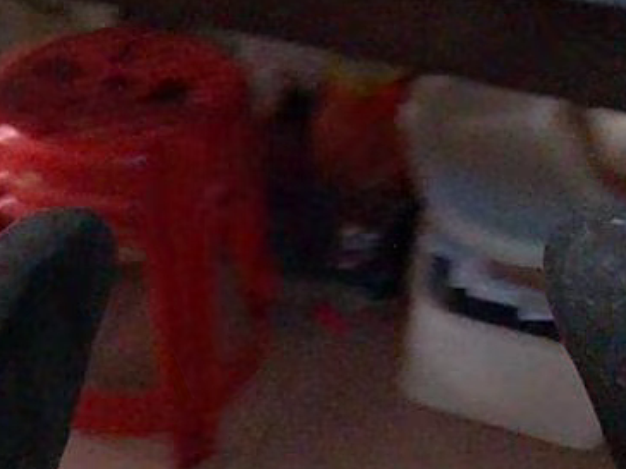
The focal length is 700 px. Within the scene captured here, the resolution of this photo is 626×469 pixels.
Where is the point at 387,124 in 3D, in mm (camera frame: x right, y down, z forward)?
(101, -149, 942)

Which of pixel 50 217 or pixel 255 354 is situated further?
pixel 255 354

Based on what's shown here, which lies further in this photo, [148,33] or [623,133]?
[623,133]

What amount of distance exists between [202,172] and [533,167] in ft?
1.581

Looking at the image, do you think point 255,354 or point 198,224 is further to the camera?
point 255,354

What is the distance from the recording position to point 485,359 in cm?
88.8

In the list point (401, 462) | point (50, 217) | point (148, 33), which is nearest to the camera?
point (50, 217)

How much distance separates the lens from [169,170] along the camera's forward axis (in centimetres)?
60.8

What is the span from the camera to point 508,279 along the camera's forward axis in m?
0.832

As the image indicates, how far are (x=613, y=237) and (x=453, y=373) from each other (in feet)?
2.830

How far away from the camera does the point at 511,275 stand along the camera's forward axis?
0.834 metres

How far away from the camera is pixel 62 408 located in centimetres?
8.1

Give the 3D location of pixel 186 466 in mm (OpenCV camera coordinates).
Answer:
(-158, 290, 874)

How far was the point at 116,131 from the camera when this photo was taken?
605 mm

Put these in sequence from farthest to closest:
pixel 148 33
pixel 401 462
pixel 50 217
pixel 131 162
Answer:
pixel 401 462
pixel 148 33
pixel 131 162
pixel 50 217

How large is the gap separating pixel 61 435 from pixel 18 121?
590mm

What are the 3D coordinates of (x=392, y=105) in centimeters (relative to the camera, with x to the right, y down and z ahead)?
(10.7, -17.4, 93.7)

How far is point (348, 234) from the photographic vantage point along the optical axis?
1.043 meters

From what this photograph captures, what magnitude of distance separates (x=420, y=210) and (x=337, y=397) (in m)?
0.287

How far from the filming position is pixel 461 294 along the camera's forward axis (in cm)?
84.9

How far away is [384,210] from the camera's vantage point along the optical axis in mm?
1007

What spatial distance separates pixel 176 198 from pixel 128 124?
0.257 feet

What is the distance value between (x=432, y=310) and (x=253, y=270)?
0.768ft
